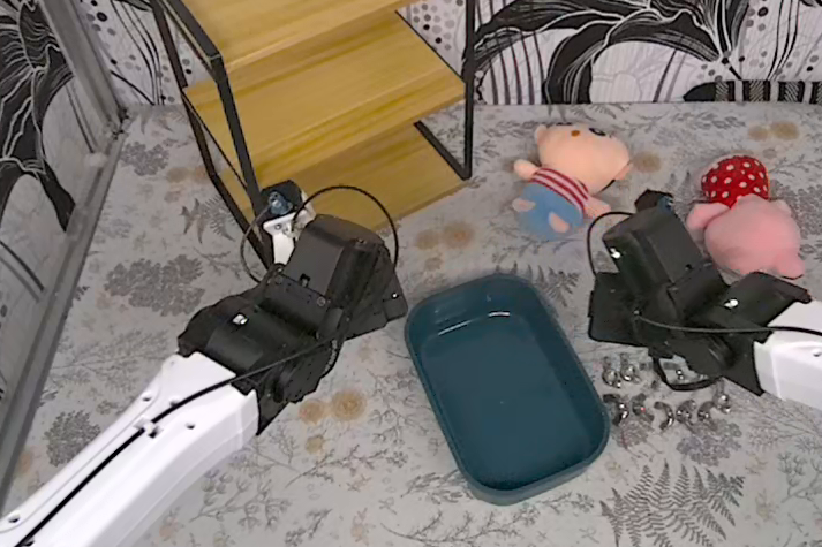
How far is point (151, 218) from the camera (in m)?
1.12
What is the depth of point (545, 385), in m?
0.95
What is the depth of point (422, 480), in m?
0.89
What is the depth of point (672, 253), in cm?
66.6
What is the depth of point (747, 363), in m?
0.60
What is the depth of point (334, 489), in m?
0.89
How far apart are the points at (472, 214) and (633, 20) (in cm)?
35.1
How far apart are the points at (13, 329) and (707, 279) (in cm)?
83.1
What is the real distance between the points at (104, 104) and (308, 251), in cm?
76.8
